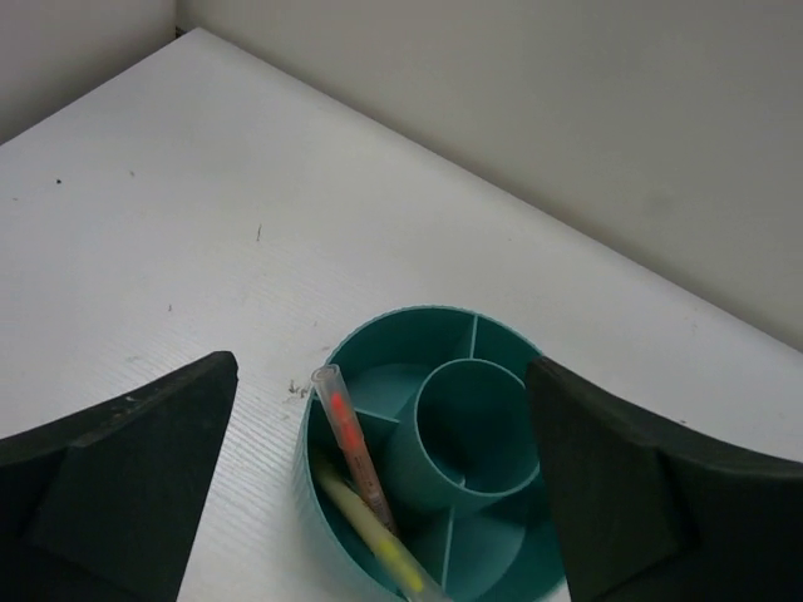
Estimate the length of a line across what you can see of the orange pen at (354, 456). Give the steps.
Real size ≈ 7.7 cm
Edges: (322, 366), (377, 519)
Size in pixels = √((377 − 322)² + (519 − 366)²) = 163 px
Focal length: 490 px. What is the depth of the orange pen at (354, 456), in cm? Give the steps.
Distance = focal length × real size ÷ size in pixels = 490 × 7.7 ÷ 163 = 23.1 cm
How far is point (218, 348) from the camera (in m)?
0.322
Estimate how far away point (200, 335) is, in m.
0.323
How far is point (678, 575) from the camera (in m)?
0.071
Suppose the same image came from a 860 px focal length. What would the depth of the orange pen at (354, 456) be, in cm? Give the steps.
Distance = focal length × real size ÷ size in pixels = 860 × 7.7 ÷ 163 = 40.6 cm
